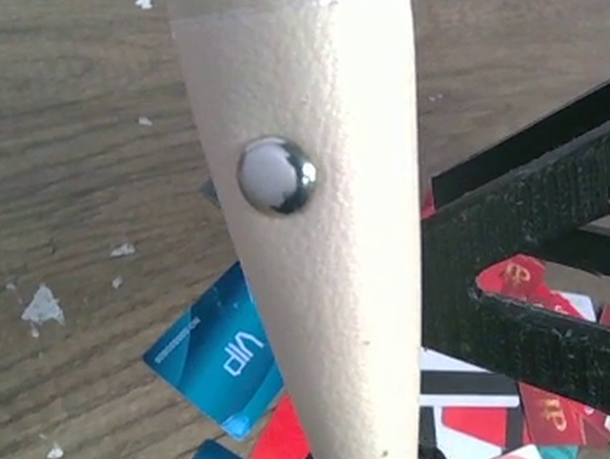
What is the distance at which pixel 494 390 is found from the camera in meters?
0.340

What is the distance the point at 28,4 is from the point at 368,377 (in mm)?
355

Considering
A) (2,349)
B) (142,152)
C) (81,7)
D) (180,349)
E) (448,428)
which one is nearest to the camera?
(2,349)

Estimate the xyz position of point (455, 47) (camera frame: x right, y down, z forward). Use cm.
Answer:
(10.9, -13.1, 48.7)

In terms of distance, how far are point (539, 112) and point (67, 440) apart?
14.97 inches

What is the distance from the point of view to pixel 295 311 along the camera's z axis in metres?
0.064

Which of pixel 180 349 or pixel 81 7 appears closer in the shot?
pixel 180 349

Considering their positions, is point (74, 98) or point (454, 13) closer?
point (74, 98)

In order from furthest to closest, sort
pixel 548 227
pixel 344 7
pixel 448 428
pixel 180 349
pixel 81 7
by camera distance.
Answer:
1. pixel 81 7
2. pixel 448 428
3. pixel 180 349
4. pixel 548 227
5. pixel 344 7

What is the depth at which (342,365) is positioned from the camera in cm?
6.5

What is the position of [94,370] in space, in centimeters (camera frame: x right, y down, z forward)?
(-8.3, 5.6, 27.9)

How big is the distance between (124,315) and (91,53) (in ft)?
0.479

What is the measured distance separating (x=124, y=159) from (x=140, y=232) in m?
0.040

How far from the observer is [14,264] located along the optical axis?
0.950 ft

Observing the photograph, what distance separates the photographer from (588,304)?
1.314 feet

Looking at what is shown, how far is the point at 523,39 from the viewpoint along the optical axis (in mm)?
529

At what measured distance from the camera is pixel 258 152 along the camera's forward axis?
0.058 m

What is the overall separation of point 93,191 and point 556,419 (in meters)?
0.257

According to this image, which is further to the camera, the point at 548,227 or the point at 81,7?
the point at 81,7

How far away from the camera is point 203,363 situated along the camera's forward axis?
29.6 centimetres

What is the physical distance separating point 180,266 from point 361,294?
262 millimetres

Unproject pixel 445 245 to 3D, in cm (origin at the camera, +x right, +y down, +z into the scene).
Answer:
(2.0, 0.2, 9.8)

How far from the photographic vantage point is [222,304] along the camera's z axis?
0.314 metres
